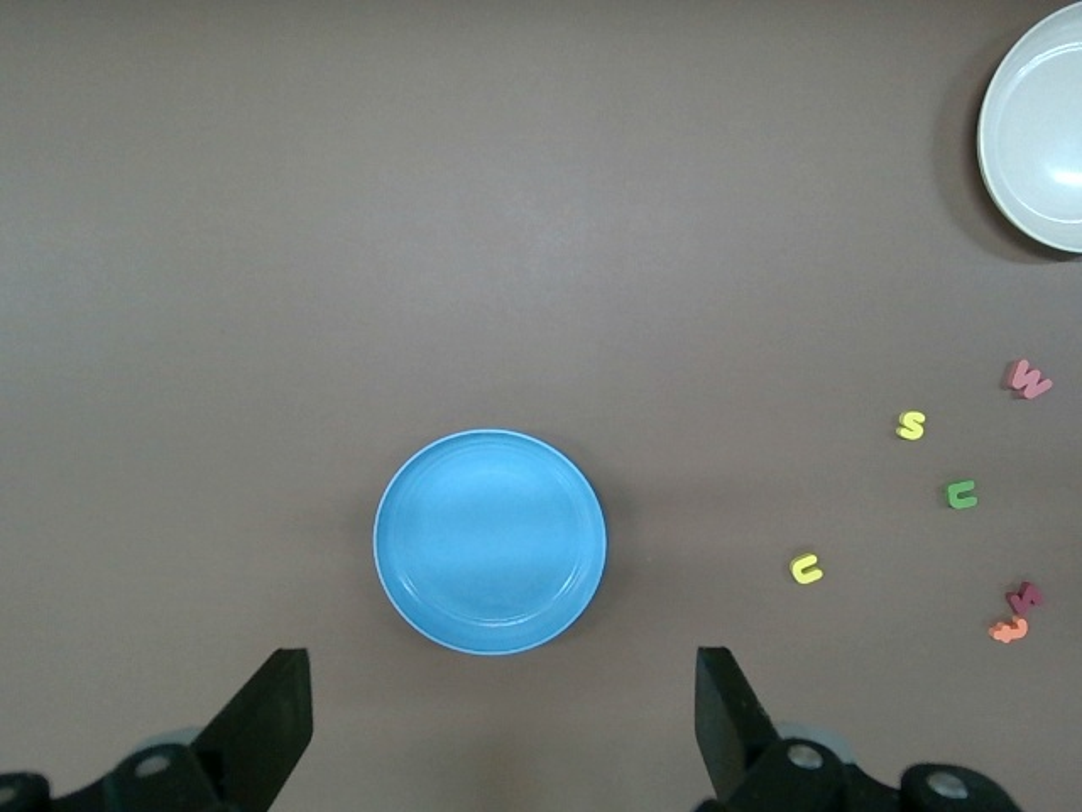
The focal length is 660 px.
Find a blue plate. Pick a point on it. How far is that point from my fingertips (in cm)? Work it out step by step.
Where the fingertips would meet: pixel (505, 661), depth ~ 16.4 cm
Blue plate: pixel (491, 523), depth ~ 57.4 cm
Ahead = object depth - fingertip depth = 57.4 - 16.4 = 41.0 cm
Right of the fingertips ~ -3.8 cm
Down from the fingertips ~ 3.4 cm
Straight-line distance = sqrt(ahead**2 + right**2 + down**2) = sqrt(41.0**2 + (-3.8)**2 + 3.4**2) = 41.3 cm
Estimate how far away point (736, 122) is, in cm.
54.0
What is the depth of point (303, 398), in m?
0.566
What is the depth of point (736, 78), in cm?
53.7
